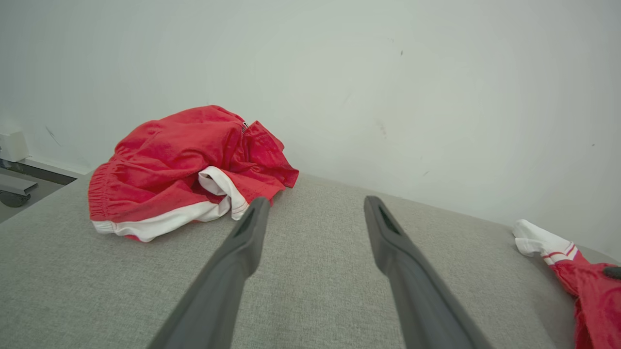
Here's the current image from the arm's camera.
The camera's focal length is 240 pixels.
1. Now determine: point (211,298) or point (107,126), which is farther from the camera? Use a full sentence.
Seen from the camera, of point (211,298) and point (107,126) the further one is point (107,126).
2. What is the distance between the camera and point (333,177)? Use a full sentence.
The distance between the lens and point (333,177) is 654 millimetres.
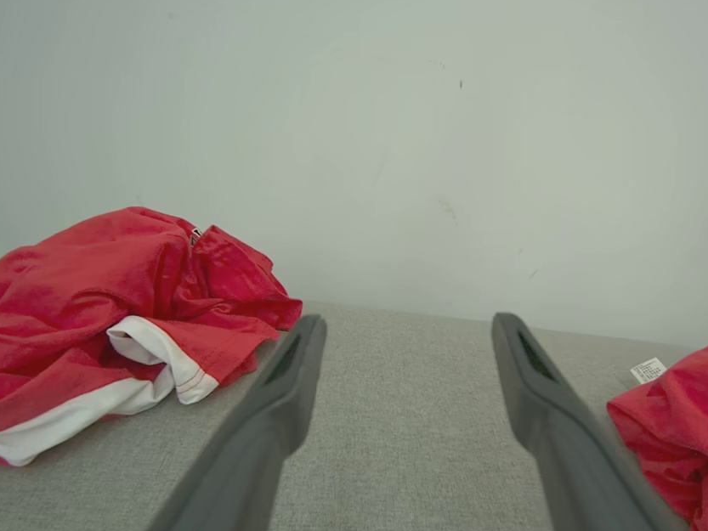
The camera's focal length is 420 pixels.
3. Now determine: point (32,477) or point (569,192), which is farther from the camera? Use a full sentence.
Seen from the camera, of point (32,477) and point (569,192) the further one is point (569,192).
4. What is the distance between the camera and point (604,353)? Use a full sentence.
The distance between the lens and point (604,353) is 412 millimetres.
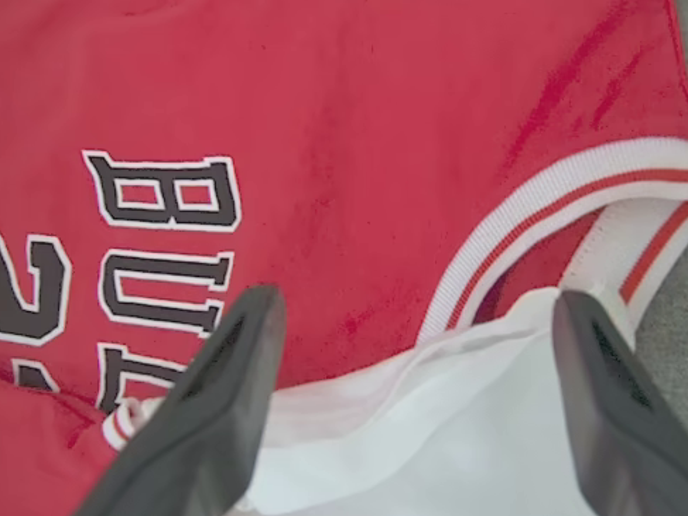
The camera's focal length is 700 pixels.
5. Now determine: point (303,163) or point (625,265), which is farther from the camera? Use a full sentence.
Seen from the camera, of point (303,163) and point (625,265) the further one is point (303,163).
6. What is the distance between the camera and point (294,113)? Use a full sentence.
The distance between the lens and point (294,113) is 218 millimetres.
